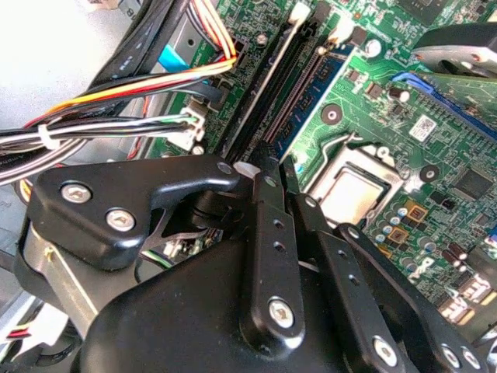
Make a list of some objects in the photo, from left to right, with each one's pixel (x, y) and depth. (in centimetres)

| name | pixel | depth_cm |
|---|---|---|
| white power connector | [50, 322] | 12.8 |
| multicolored cable bundle | [51, 137] | 11.5 |
| white power connector | [186, 140] | 15.1 |
| black RAM slot | [245, 100] | 15.9 |
| blue expansion slot | [307, 104] | 14.9 |
| green expansion card | [418, 179] | 19.1 |
| green motherboard | [454, 148] | 18.3 |

